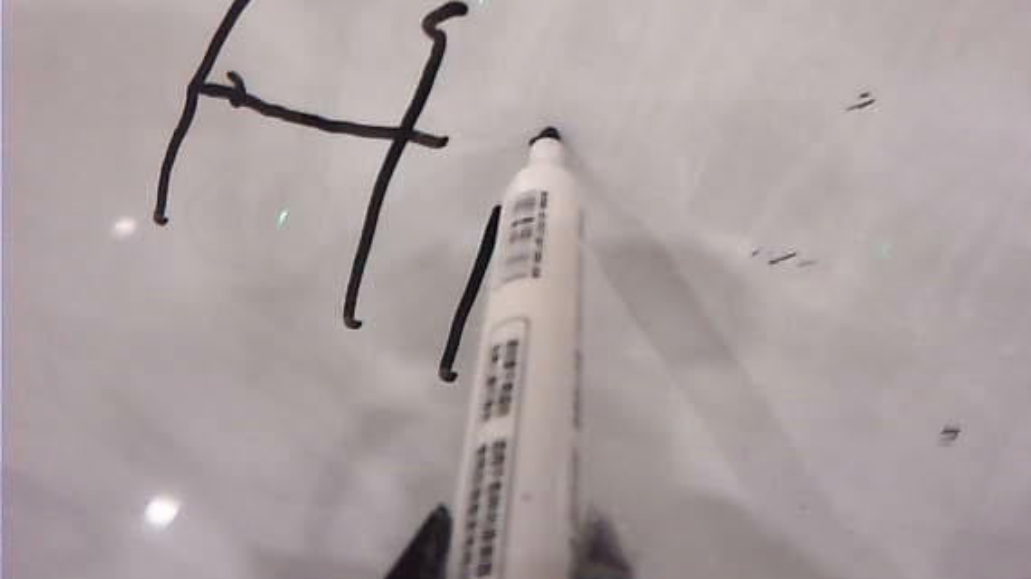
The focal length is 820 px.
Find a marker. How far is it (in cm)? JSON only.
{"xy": [516, 503], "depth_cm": 9.0}
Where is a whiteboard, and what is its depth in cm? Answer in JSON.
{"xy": [829, 24], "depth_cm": 14.9}
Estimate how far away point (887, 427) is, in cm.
17.2
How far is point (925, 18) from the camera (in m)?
0.14
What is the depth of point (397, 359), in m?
0.20
